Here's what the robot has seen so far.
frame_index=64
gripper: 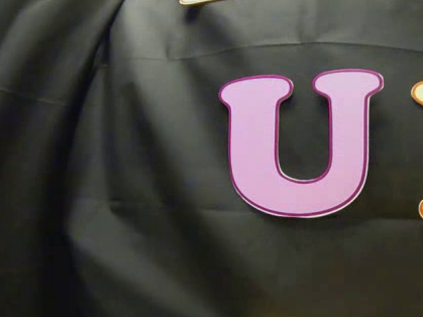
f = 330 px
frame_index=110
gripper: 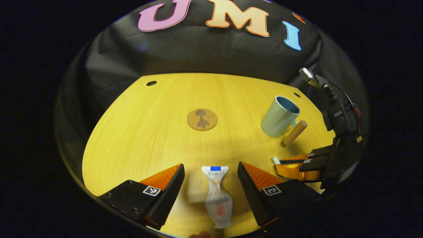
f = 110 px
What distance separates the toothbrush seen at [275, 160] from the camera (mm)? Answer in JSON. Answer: {"estimate_mm": 191}
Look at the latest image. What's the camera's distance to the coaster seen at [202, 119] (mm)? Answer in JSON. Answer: {"estimate_mm": 277}
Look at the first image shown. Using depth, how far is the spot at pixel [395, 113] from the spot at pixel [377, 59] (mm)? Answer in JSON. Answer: {"estimate_mm": 131}
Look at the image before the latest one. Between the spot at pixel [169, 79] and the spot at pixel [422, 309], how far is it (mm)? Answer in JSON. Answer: {"estimate_mm": 752}
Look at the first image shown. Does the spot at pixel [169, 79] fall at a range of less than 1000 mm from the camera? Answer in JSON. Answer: {"estimate": true}
